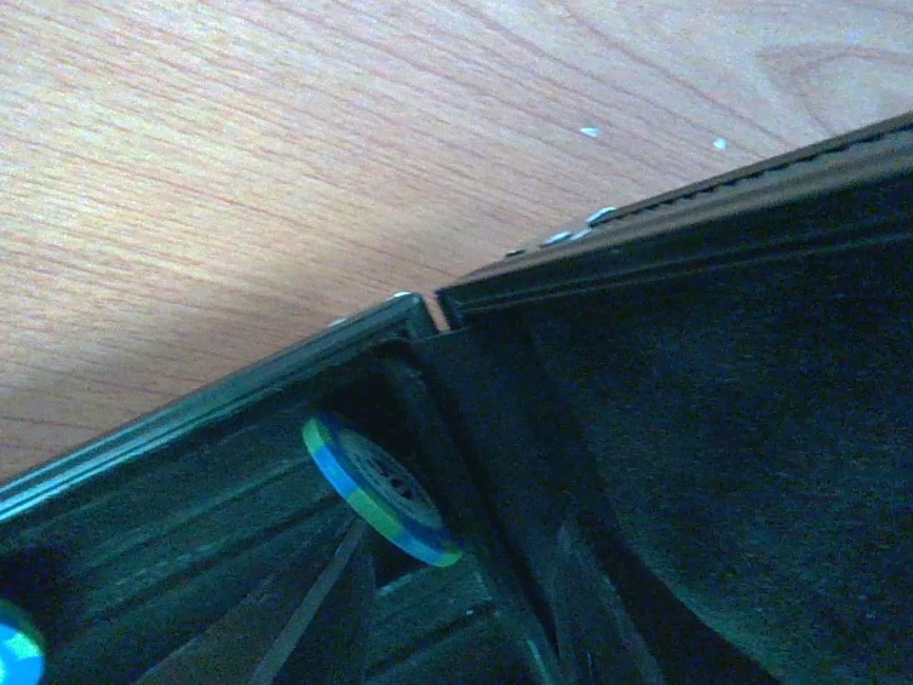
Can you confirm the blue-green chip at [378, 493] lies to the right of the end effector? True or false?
false
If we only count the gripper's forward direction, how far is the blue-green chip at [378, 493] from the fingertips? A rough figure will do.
0.01 meters
